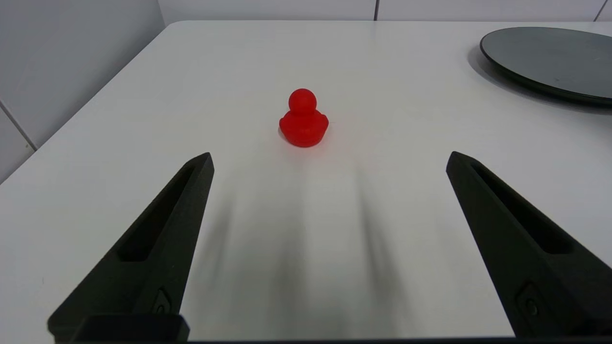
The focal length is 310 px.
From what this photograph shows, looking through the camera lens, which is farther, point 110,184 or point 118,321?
point 110,184

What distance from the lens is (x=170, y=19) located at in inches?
23.51

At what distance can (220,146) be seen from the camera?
0.965 ft

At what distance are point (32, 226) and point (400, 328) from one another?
0.261 metres

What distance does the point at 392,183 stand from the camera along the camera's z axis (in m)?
0.255

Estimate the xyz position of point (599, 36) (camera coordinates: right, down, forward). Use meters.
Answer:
(0.419, -0.194, 0.437)

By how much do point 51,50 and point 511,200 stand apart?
16.37 inches

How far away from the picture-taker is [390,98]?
359mm

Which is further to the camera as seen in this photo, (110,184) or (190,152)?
(190,152)

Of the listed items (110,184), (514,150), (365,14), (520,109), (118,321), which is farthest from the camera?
(365,14)

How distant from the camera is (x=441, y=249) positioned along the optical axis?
207 millimetres

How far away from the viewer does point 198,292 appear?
7.36 inches

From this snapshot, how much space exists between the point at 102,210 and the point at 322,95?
0.814 feet

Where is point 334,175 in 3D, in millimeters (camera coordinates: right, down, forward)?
(24, 3, 263)

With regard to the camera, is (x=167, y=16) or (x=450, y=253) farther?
(x=167, y=16)

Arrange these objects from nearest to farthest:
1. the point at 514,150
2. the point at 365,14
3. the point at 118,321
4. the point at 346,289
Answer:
1. the point at 118,321
2. the point at 346,289
3. the point at 514,150
4. the point at 365,14

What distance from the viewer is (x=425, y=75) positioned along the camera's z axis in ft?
1.319

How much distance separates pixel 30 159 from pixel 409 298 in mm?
336

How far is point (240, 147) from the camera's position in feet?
0.960

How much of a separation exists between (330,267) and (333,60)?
1.065ft

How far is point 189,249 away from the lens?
93 millimetres

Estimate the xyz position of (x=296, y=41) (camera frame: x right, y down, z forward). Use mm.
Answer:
(-15, -207, 495)

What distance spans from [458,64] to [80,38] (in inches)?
18.78
